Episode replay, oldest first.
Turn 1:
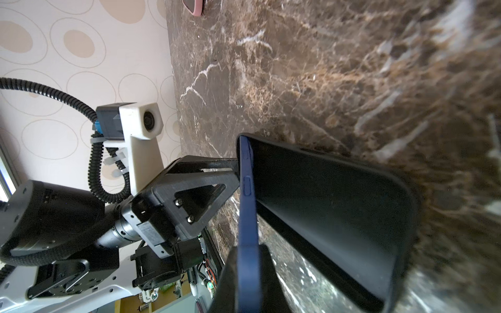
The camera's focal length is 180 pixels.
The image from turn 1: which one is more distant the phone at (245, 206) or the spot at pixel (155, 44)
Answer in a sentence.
Between the phone at (245, 206) and the spot at pixel (155, 44), the more distant from the lens is the spot at pixel (155, 44).
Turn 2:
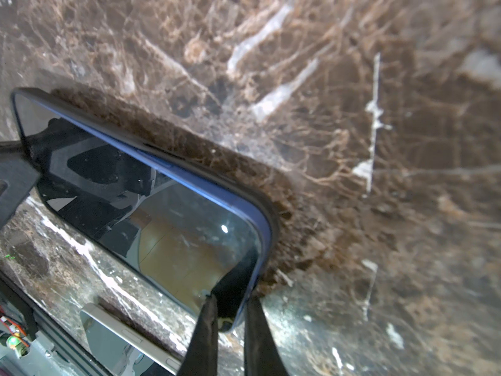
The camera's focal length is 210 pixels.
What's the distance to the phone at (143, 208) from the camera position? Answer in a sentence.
The camera is separated from the phone at (143, 208) by 92 mm.
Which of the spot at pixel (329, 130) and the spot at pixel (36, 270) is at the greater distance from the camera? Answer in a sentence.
Of the pair the spot at pixel (329, 130) and the spot at pixel (36, 270), the one farther out is the spot at pixel (36, 270).
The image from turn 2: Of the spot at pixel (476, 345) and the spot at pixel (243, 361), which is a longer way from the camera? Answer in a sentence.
For the spot at pixel (476, 345) versus the spot at pixel (243, 361), the deeper object is the spot at pixel (243, 361).
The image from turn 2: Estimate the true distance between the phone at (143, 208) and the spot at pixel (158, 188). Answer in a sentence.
The segment joining the phone at (143, 208) and the spot at pixel (158, 188) has a length of 16 mm.
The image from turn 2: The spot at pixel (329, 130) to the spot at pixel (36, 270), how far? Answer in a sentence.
The vector from the spot at pixel (329, 130) to the spot at pixel (36, 270) has a length of 300 mm.
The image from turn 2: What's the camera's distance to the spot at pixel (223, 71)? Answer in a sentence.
In camera coordinates, the spot at pixel (223, 71) has a depth of 70 mm.
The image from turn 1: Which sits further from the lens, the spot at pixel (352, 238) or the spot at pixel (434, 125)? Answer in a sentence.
Depth comparison of the spot at pixel (434, 125) and the spot at pixel (352, 238): the farther is the spot at pixel (352, 238).
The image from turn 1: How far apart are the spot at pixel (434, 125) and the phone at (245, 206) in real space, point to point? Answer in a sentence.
The straight-line distance between the spot at pixel (434, 125) and the phone at (245, 206) is 86 mm.
